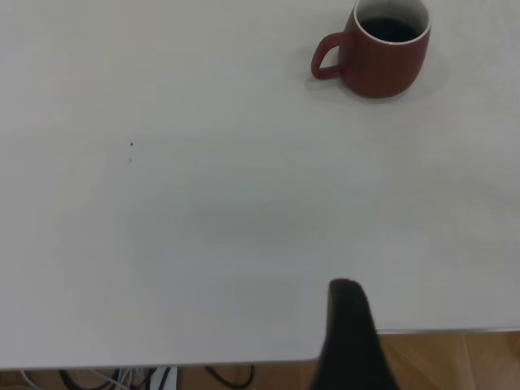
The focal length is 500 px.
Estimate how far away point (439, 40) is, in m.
0.614
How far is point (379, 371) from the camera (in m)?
0.082
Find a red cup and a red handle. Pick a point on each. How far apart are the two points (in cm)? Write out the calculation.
Red cup: pixel (378, 68), depth ~ 52.4 cm
Red handle: pixel (331, 41), depth ~ 52.1 cm
Gap across the image ~ 5.7 cm
Depth gap = 52.4 - 52.1 = 0.3 cm
Total distance = sqrt(gap across the image**2 + depth gap**2) = sqrt(5.7**2 + 0.3**2) = 5.7 cm
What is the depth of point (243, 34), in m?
0.622
